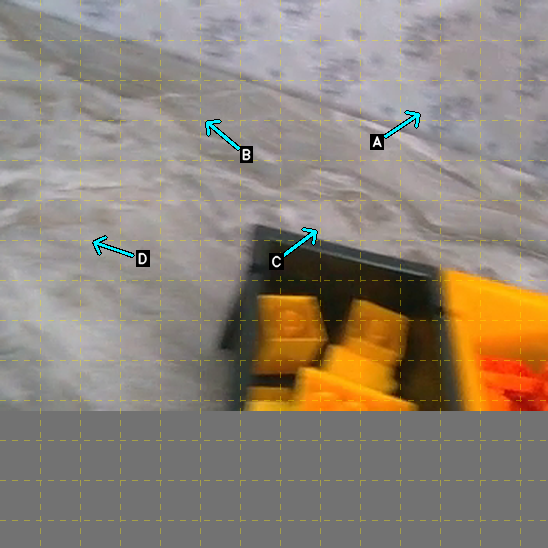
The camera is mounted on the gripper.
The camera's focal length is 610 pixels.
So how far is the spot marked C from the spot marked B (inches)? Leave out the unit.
5.6
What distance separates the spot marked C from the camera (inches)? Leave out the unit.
18.9
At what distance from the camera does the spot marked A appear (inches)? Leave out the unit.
23.9
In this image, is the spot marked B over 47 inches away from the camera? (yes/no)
no
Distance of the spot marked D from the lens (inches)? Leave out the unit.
16.2
